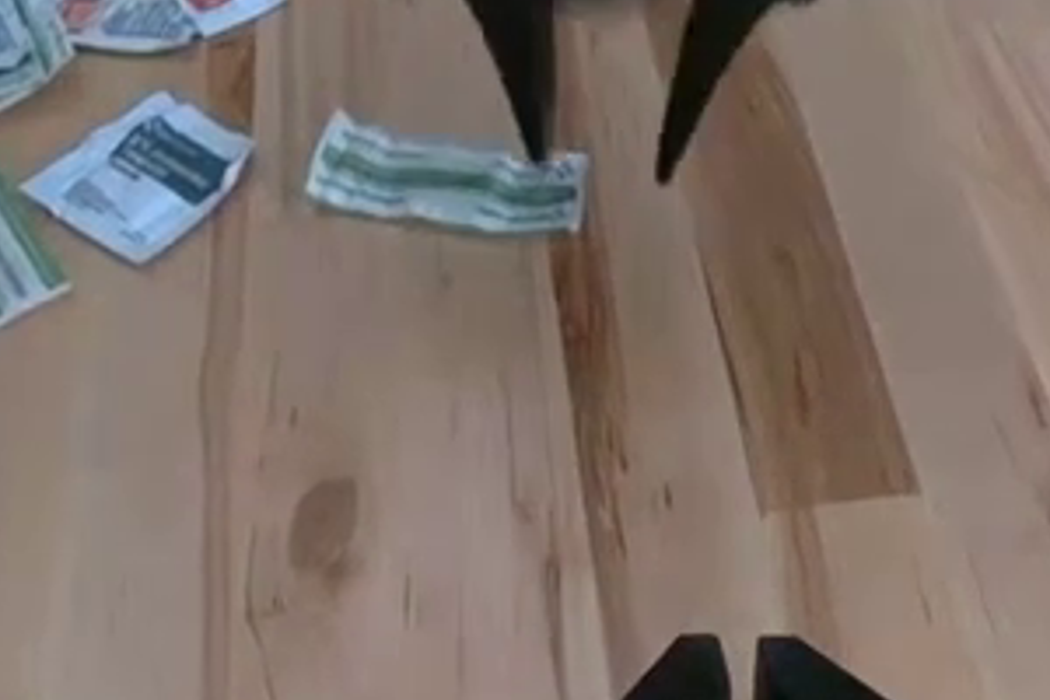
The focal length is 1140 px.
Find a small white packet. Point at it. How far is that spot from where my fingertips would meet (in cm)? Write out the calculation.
Where the fingertips would meet: pixel (755, 673), depth ≈ 10.9 cm
Small white packet: pixel (145, 180), depth ≈ 33.9 cm
Ahead = object depth - fingertip depth = 33.9 - 10.9 = 23.0 cm
Right of the fingertips ≈ -16.1 cm
Down from the fingertips ≈ -10.9 cm
Total distance = sqrt(ahead^2 + right^2 + down^2) = sqrt(23.0^2 + (-16.1)^2 + (-10.9)^2) = 30.1 cm
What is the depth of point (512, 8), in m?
0.288
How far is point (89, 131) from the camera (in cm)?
35.0
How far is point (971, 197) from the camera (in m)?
0.354
